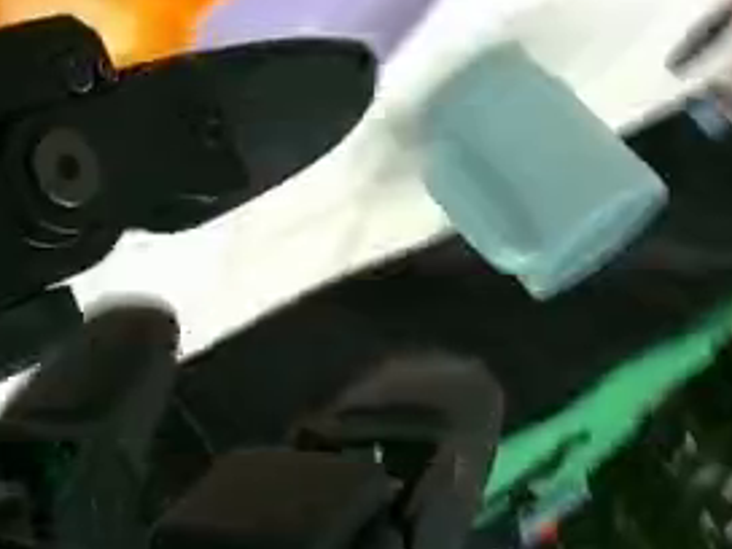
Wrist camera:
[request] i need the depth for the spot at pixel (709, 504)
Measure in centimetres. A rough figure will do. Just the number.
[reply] 400
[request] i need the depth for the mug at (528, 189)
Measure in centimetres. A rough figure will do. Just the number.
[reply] 47
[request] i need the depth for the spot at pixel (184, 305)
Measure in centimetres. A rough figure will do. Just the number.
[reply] 51
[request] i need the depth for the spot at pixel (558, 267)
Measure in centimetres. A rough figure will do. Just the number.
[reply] 49
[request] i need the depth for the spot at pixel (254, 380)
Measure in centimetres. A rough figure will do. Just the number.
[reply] 88
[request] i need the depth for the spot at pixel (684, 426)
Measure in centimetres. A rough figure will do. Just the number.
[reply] 402
